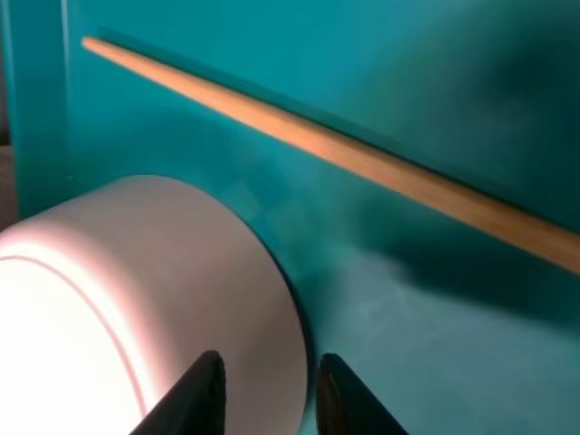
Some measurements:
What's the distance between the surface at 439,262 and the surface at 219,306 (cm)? approximately 5.9 centimeters
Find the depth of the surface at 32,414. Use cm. approximately 12.8 centimeters
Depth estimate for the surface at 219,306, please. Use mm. approximately 117 millimeters
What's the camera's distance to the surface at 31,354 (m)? approximately 0.121 meters
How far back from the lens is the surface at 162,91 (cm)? approximately 14.1 centimeters
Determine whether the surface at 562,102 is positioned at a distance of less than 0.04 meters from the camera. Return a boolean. false
